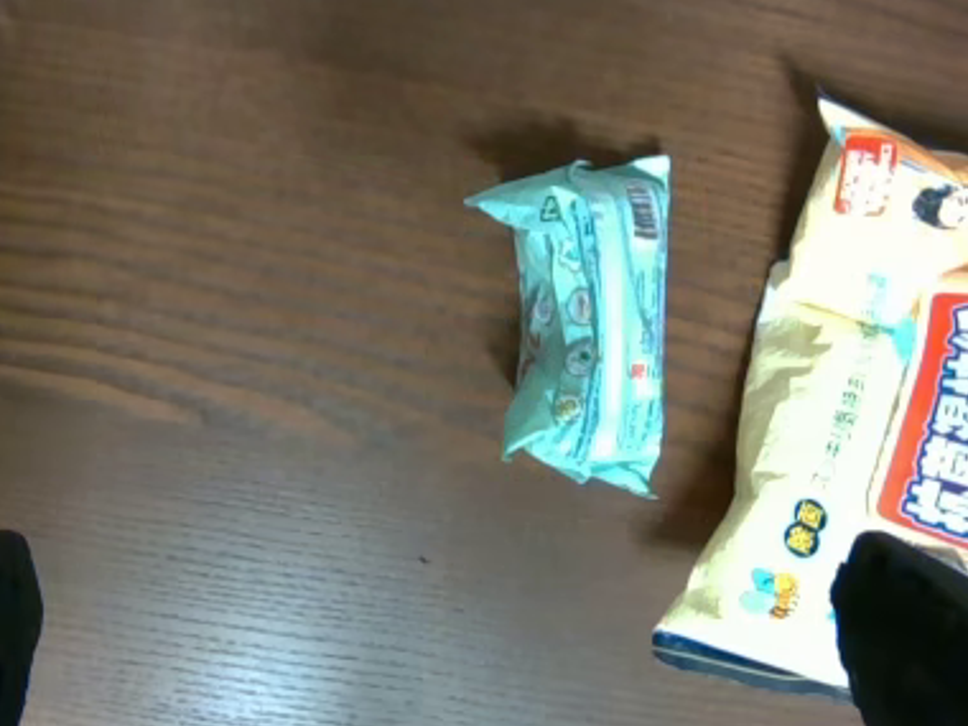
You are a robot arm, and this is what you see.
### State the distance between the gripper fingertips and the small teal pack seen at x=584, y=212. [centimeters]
About 20.2 centimeters.

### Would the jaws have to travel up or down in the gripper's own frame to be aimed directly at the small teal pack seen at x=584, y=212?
Down.

